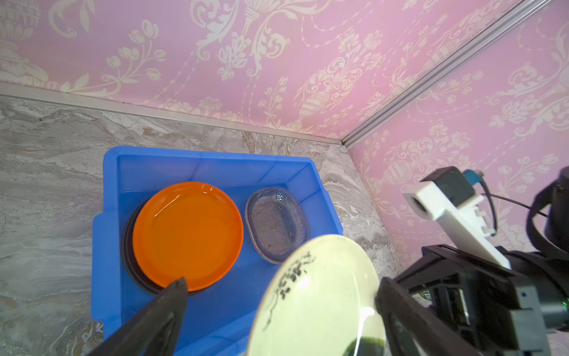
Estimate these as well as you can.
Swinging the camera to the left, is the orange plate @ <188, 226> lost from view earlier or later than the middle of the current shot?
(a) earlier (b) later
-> b
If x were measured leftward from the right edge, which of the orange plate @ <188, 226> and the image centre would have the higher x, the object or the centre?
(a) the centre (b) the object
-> b
